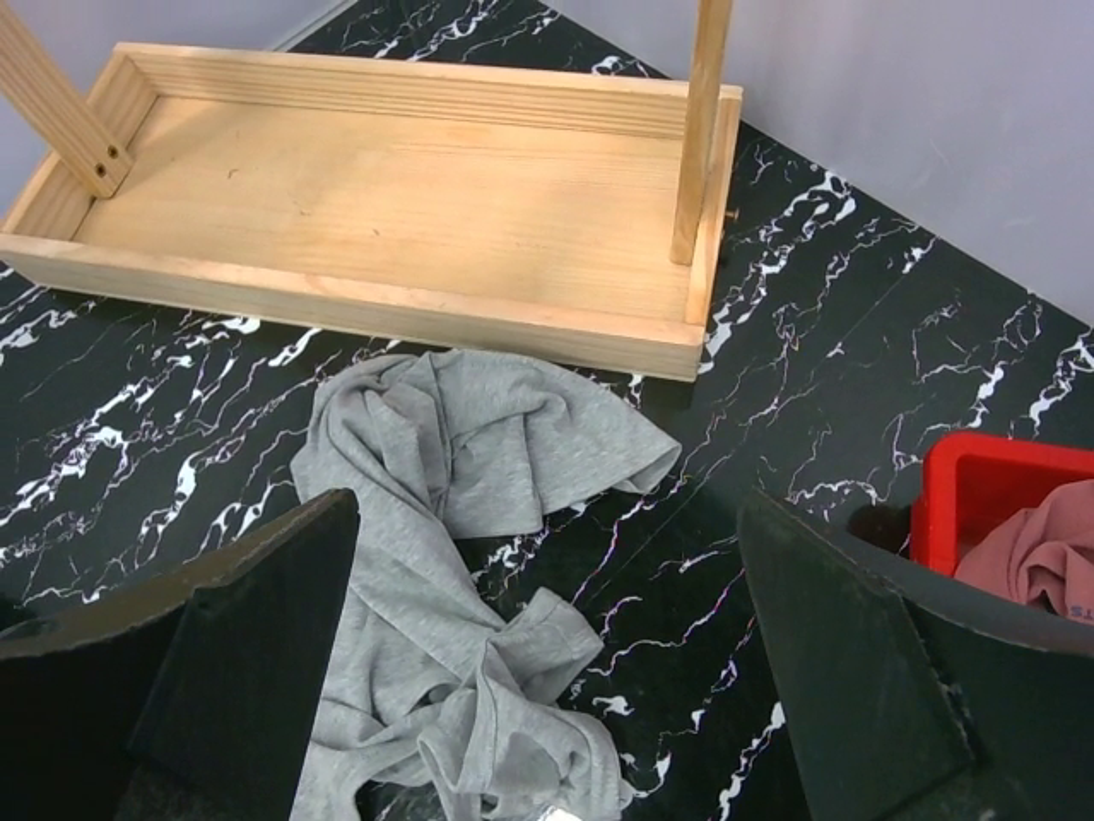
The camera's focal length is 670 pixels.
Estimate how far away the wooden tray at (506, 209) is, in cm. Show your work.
Real size ≈ 56.9 cm
Edge pixels: (24, 189), (727, 189)
Size in the image = 727 - 24 = 703 px
Depth = focal length · real size / size in the image = 670 · 56.9 / 703 = 54.2 cm
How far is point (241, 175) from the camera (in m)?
0.595
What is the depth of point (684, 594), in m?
0.422
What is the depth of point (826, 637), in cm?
10.4
